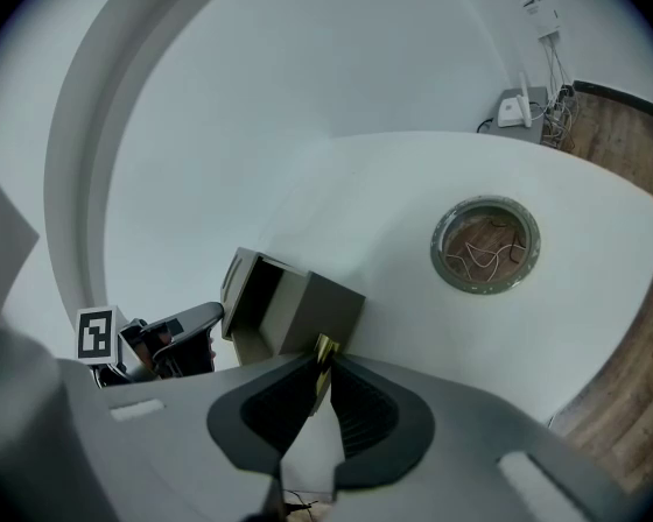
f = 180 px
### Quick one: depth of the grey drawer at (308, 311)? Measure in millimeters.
101

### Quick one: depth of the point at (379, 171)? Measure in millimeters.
205

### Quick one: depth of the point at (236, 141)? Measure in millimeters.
387

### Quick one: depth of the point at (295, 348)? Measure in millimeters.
100

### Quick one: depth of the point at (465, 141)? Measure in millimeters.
123

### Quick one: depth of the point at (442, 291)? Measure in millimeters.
101

